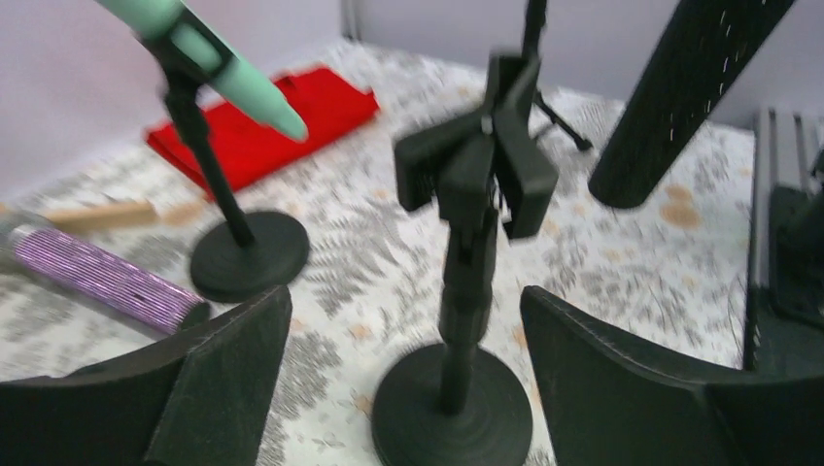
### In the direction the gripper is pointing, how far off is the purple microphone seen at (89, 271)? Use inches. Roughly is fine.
5

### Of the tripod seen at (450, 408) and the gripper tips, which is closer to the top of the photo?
The gripper tips.

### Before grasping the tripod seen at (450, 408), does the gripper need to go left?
No.

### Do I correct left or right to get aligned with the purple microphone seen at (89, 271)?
left

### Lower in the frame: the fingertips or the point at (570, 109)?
The fingertips.

